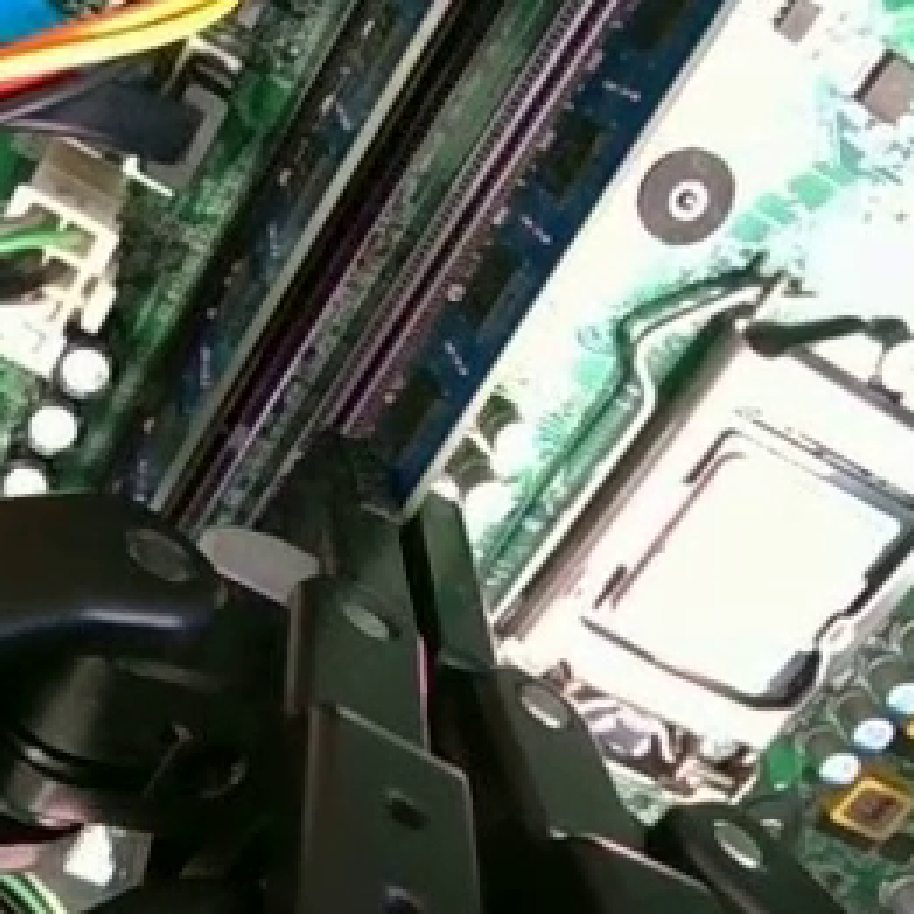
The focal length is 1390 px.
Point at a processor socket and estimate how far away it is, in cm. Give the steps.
Pixel: (782, 499)
Edges: (618, 694), (882, 385)
Size in the image = √((882 − 618)² + (694 − 385)²) = 406 px
Real size ≈ 5.5 cm
Distance = focal length × real size ÷ size in the image = 1390 × 5.5 ÷ 406 = 18.8 cm
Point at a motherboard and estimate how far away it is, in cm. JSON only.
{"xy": [831, 208], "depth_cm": 17.0}
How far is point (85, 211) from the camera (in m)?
0.149
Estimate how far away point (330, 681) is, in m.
0.112
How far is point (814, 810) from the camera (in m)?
0.223
